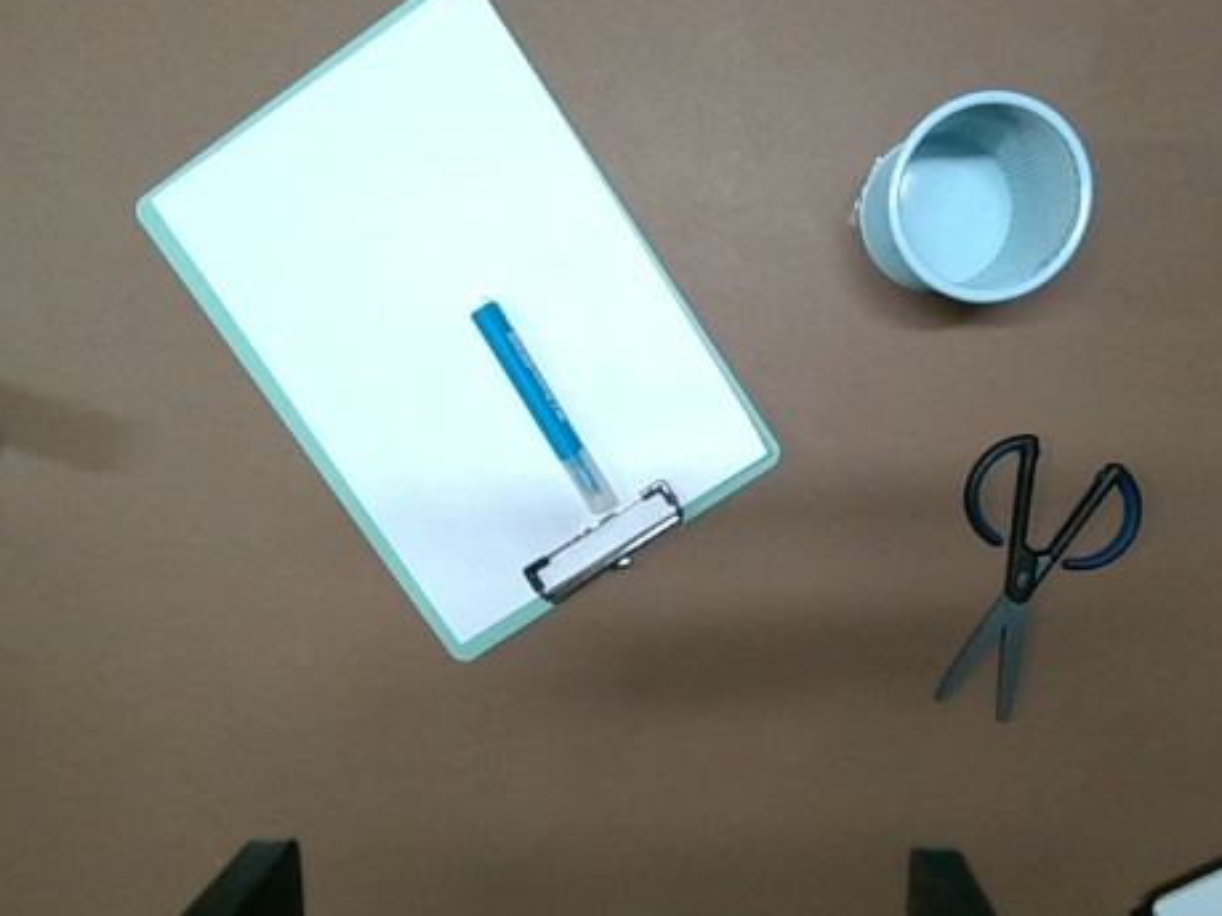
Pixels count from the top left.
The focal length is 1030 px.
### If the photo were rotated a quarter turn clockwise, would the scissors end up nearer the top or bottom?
bottom

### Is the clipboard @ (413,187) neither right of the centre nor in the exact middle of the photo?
yes

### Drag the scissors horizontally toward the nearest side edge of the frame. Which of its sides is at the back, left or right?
left

